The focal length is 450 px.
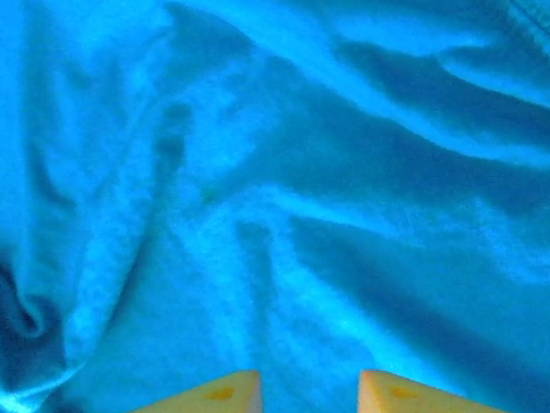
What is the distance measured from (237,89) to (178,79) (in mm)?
24

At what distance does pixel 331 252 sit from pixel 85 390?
0.13m

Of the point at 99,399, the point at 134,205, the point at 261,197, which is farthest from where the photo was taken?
the point at 99,399

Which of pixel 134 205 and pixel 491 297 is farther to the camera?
pixel 134 205

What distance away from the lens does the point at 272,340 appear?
0.16m

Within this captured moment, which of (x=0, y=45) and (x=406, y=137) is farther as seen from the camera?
(x=0, y=45)

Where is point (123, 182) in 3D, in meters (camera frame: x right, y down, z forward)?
(-0.059, -0.009, 0.177)

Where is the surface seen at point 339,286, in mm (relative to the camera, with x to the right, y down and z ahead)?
(22, 27, 147)

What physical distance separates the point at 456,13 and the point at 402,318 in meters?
0.09

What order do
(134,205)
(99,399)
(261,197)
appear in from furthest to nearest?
(99,399) → (134,205) → (261,197)

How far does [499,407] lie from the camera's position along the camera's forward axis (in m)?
0.13

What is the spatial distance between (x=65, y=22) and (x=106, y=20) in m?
0.02

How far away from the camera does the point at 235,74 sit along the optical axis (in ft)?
0.51

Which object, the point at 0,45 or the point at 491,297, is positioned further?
the point at 0,45

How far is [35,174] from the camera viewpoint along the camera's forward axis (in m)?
0.19

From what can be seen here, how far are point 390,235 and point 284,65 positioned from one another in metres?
0.07

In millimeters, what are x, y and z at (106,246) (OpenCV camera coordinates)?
(-68, 16, 182)

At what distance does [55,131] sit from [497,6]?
0.17 m

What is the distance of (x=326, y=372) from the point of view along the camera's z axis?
15.3 centimetres

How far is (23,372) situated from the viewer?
7.17 inches

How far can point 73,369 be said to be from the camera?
0.18 meters

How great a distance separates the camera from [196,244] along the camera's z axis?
0.549 feet

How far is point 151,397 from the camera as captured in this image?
185mm
